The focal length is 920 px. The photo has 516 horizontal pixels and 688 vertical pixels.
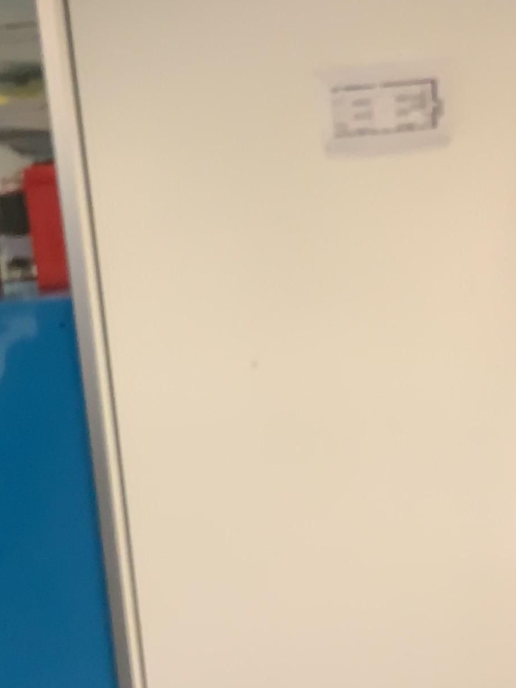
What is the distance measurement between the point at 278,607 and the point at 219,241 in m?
0.93

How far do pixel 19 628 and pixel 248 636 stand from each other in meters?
0.58

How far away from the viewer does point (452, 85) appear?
2.19 metres

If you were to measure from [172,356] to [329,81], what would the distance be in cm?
74

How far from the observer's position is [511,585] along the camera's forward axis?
2399 millimetres

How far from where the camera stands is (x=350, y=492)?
2.31m

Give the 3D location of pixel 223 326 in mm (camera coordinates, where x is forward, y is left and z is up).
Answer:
(2209, 84, 40)

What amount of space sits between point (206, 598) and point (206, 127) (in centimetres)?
115

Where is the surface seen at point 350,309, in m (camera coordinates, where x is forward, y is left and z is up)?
(2.25, -0.22, 0.08)

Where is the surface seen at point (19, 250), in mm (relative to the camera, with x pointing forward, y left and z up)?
(2864, 747, 292)

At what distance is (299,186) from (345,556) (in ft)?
3.04

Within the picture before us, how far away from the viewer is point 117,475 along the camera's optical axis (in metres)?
2.22

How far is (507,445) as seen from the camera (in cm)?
234

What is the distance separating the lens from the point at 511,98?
2211 millimetres

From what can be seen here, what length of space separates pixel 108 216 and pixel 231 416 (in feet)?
1.84

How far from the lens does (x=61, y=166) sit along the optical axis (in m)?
2.13

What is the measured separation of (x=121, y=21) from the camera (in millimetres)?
2075

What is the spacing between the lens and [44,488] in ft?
7.37
